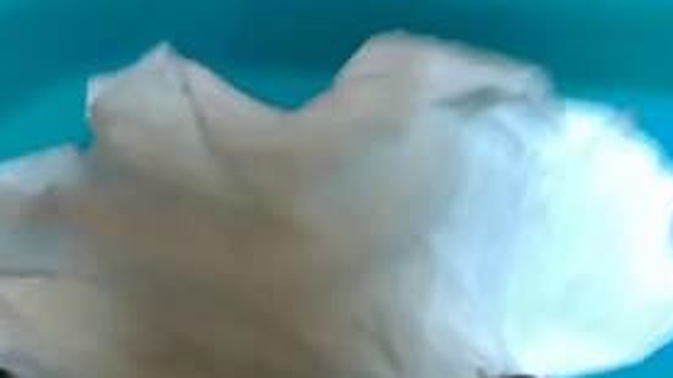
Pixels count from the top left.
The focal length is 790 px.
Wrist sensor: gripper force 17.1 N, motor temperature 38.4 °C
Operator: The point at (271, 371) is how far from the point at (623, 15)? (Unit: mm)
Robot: 68 millimeters.
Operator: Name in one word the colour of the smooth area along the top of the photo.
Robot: Teal
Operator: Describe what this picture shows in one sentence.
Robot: A blurry close-up of pale, crumpled, thin material, brownish in shadow on the left and bright white on the right, against a smooth teal background.
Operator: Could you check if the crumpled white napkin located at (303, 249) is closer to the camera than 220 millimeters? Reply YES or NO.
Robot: YES.
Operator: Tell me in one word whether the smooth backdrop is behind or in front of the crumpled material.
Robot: Behind
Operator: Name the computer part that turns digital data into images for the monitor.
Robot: The graphics card (GPU)
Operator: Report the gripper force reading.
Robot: 17.1 N
